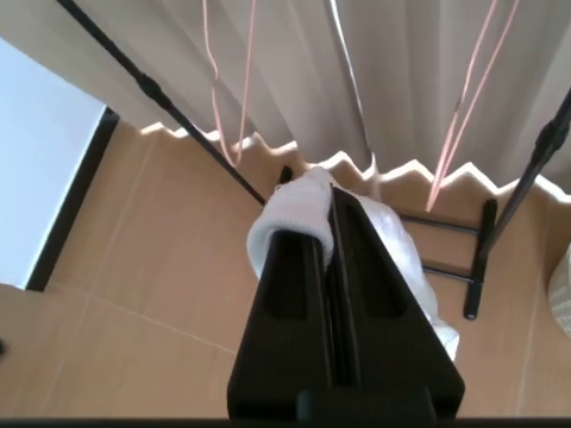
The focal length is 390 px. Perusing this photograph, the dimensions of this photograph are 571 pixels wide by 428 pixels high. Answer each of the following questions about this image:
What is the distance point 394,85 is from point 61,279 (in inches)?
66.85

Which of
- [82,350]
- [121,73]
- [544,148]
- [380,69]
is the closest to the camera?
[544,148]

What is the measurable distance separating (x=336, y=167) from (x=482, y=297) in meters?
0.712

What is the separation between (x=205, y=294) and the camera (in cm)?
158.4

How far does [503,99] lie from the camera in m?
0.919

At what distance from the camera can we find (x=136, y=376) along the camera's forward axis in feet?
5.106

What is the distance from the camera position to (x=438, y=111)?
39.45 inches

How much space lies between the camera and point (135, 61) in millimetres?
1242

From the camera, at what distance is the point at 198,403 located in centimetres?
144.6

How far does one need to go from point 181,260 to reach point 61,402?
2.477 ft

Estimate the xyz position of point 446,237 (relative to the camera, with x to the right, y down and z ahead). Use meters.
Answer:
(0.561, 0.081, 1.358)

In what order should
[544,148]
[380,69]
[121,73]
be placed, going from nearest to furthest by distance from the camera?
[544,148] < [380,69] < [121,73]

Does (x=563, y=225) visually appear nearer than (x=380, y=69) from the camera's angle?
No

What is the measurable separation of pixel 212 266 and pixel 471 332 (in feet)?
3.236

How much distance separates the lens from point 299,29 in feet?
3.029

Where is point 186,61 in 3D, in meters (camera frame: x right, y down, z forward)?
(-0.309, -0.473, 1.208)

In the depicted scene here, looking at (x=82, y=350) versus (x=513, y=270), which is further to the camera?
(x=82, y=350)

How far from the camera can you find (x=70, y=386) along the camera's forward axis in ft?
5.325

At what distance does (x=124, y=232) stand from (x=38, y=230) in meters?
0.389

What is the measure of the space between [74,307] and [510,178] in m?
1.838

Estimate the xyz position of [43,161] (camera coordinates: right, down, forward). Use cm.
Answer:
(-108.5, -23.7, 175.0)

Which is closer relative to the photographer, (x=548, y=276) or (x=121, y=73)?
(x=548, y=276)

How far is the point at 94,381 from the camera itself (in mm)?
1601
